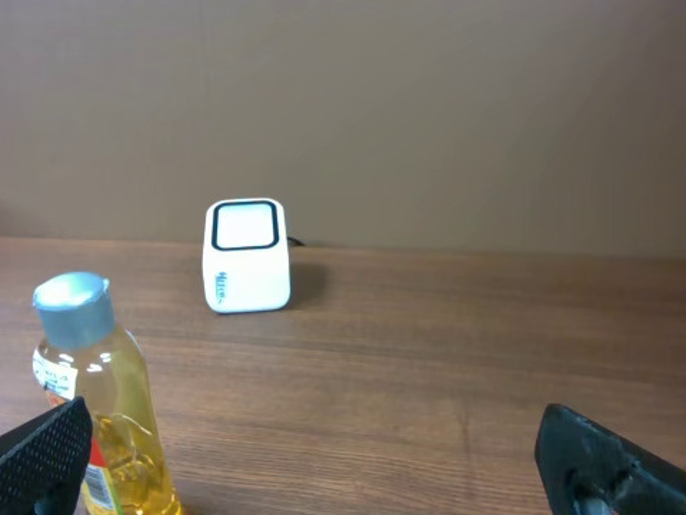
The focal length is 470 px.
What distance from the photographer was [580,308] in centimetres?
50.2

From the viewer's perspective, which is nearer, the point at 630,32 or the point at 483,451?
the point at 483,451

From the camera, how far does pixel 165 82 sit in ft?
1.85

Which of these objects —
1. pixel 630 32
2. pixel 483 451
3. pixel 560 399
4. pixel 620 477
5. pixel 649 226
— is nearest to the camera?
pixel 620 477

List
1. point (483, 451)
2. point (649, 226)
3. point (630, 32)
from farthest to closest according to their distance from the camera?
point (649, 226), point (630, 32), point (483, 451)

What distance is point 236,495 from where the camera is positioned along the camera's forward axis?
292 mm

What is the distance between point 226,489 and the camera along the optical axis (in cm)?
29.5

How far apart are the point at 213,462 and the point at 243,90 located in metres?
0.43

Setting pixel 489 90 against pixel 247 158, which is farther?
pixel 247 158

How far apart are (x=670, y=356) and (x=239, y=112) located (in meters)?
0.52

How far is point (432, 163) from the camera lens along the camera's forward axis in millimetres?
587

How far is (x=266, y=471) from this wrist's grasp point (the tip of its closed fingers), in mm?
244

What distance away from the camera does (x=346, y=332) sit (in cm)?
45.8

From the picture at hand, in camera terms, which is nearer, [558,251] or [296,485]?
[296,485]

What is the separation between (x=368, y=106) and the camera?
0.56 meters

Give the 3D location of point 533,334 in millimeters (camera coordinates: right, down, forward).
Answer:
(182, 73, 457)

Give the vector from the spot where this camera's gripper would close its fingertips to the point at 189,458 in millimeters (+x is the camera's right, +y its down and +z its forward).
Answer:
(-101, 105, 221)

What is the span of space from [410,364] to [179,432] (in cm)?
20.1

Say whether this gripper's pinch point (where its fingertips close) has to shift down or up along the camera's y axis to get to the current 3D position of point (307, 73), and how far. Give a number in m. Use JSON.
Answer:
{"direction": "up", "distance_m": 0.253}

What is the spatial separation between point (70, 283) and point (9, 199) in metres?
0.60

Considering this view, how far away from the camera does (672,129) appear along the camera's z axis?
1.797ft

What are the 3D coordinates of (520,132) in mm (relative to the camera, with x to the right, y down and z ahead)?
(210, -148, 561)

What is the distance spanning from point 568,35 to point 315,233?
37.4 cm

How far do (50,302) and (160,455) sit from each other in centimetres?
10.5

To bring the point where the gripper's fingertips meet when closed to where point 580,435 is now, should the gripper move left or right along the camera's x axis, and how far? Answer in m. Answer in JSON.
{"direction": "right", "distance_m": 0.048}

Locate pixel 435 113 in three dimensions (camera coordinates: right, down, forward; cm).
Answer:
(10.8, -17.1, 55.8)

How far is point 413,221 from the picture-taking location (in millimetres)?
622
